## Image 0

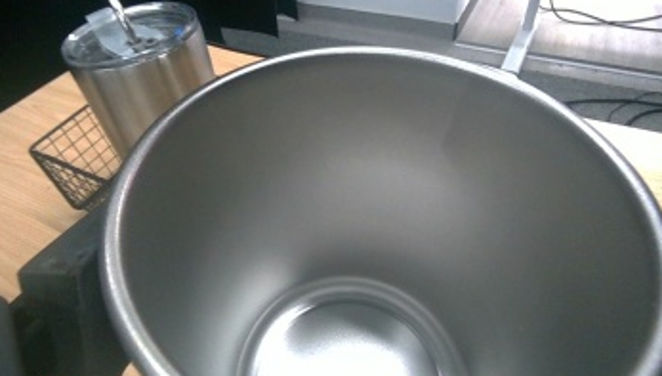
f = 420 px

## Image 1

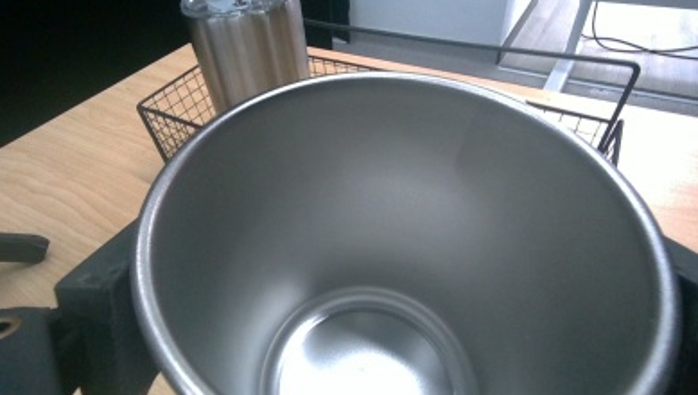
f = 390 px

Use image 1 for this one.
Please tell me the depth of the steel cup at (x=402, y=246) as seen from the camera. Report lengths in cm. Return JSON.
{"value_cm": 11.5}
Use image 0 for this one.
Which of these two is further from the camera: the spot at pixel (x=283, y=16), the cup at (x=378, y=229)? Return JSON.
{"value": "spot at pixel (x=283, y=16)"}
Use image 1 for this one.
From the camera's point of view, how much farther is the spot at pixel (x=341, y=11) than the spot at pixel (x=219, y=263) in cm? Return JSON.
{"value_cm": 188.0}
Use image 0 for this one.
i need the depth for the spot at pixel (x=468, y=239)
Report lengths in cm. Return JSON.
{"value_cm": 10.3}
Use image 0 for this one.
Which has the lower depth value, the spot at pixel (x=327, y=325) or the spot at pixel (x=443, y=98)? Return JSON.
{"value": "spot at pixel (x=443, y=98)"}
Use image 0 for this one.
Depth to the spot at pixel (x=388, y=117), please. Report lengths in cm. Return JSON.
{"value_cm": 10.2}
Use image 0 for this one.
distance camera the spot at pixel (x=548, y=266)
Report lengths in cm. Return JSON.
{"value_cm": 8.6}
